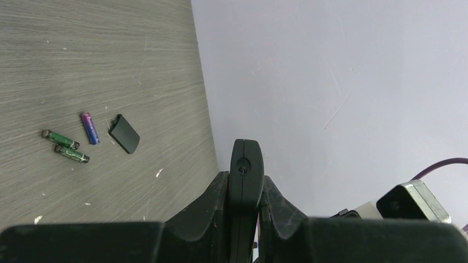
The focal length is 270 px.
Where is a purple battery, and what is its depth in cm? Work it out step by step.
Location: (86, 117)
Edge pixels: (84, 113), (96, 144)
Size in pixels = sqrt((96 - 84)^2 + (144 - 113)^2) = 33 px
Physical size: about 4.2 cm
Depth = focal length * physical size / size in pixels = 270 * 4.2 / 33 = 34.4 cm
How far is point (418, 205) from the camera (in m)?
0.214
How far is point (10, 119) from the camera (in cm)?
27.2
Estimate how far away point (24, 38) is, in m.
0.288
